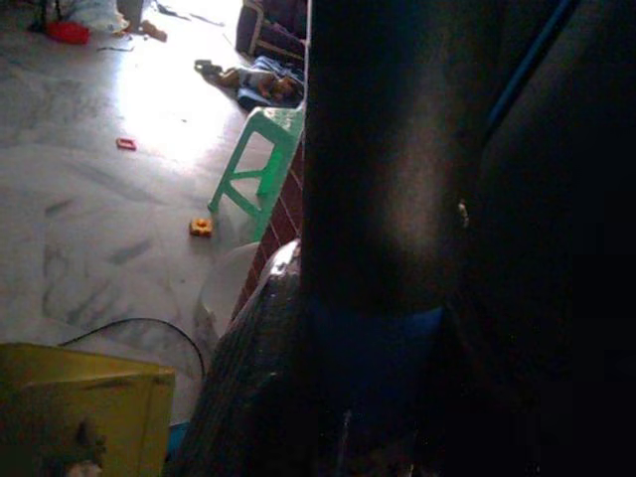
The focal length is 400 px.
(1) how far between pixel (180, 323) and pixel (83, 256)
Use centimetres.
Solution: Best guess: 33.8 cm.
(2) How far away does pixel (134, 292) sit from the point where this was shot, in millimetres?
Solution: Its depth is about 1087 mm.
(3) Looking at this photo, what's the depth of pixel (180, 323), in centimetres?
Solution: 106.5 cm from the camera.
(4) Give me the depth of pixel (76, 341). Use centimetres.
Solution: Depth: 92.5 cm.
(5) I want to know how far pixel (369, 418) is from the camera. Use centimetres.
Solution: I'd say 6.8 cm.
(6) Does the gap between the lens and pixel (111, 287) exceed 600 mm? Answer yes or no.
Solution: yes
